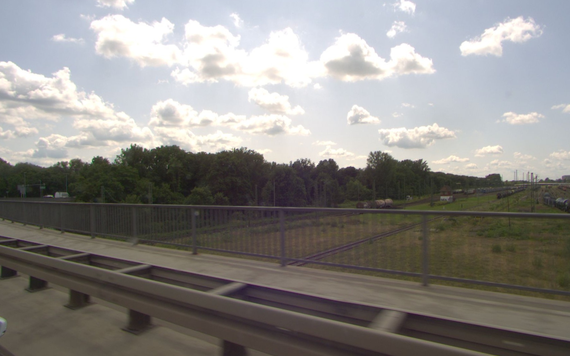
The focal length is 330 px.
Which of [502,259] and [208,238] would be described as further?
[502,259]

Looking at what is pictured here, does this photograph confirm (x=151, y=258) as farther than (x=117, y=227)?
No

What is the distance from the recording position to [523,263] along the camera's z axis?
38.8 m

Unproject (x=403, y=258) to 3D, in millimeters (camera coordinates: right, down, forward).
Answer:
(16145, 10515, 43679)

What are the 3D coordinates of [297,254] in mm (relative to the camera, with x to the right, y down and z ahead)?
(1844, 10888, 48113)

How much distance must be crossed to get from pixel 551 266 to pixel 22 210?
4965 centimetres

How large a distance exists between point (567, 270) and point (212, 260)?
4326 centimetres

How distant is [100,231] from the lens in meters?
9.64

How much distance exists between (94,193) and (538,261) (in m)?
87.5

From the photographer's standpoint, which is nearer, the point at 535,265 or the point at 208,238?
the point at 208,238

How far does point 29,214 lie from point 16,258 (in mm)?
11710

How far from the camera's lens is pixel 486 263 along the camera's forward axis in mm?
40006

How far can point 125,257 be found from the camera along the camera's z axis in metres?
7.02

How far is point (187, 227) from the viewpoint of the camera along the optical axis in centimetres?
728

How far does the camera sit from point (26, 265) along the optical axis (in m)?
4.39

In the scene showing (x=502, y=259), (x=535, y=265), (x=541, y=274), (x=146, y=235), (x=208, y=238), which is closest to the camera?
(x=208, y=238)

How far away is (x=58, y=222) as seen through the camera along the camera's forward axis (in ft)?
38.5

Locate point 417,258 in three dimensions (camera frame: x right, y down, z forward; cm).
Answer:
(1801, 1051, 4362)

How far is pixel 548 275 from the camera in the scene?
112 ft

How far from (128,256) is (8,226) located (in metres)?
10.3

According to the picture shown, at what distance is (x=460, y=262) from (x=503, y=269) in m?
4.87

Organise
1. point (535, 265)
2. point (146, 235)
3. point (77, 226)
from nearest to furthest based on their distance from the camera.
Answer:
1. point (146, 235)
2. point (77, 226)
3. point (535, 265)

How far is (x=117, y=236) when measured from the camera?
29.5 ft
